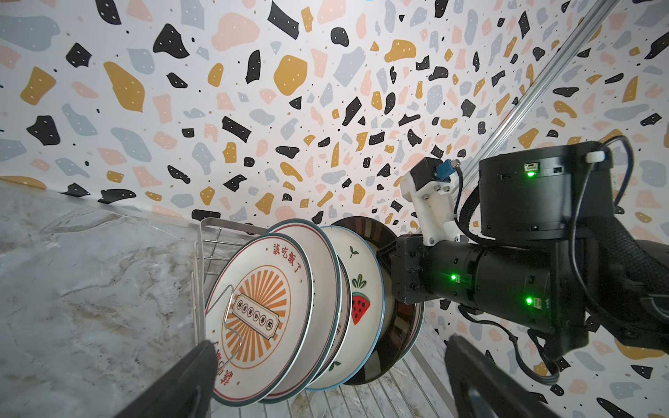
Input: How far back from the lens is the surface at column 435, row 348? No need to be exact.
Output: 62 cm
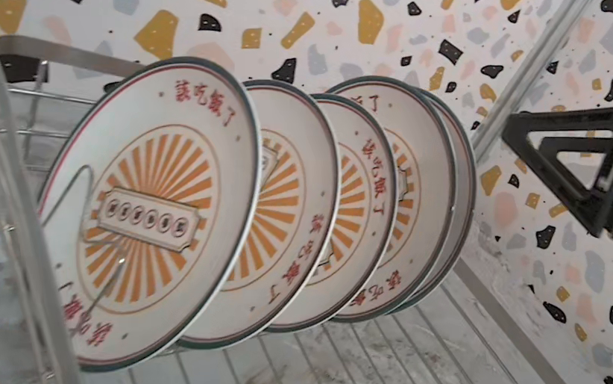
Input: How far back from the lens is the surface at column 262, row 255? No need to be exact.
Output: 36 cm
